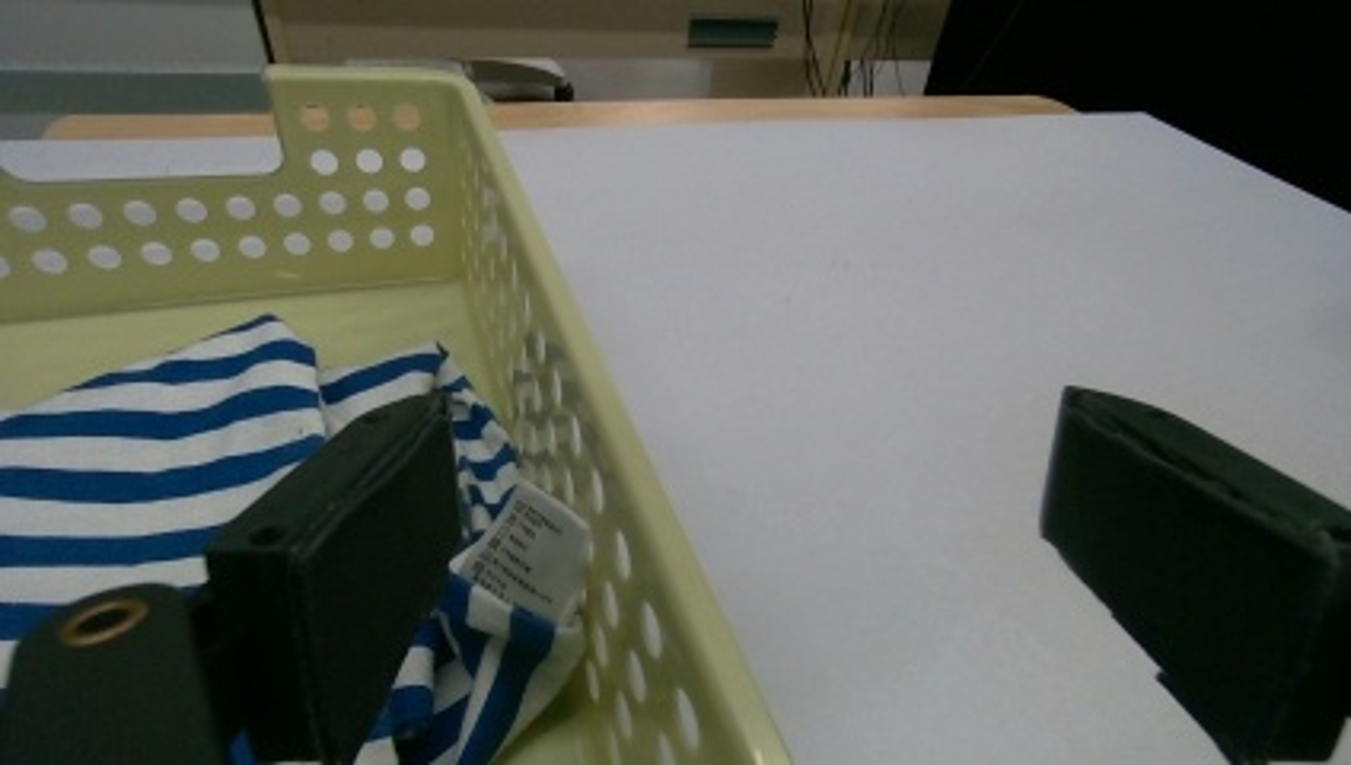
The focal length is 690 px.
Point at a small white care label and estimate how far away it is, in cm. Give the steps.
Location: (524, 553)
Endpoints: (492, 526), (584, 585)
Size in pixels = √((584 − 492)² + (585 − 526)²) = 109 px
True size ≈ 2.4 cm
Distance = focal length × true size / size in pixels = 690 × 2.4 / 109 = 15.2 cm
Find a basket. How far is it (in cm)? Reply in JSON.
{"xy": [527, 320], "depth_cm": 17.7}
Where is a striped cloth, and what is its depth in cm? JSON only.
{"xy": [176, 444], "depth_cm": 18.1}
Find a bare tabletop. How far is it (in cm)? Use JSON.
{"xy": [890, 288], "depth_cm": 33.4}
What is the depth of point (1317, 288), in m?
0.391
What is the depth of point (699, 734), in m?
0.099
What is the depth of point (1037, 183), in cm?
45.5
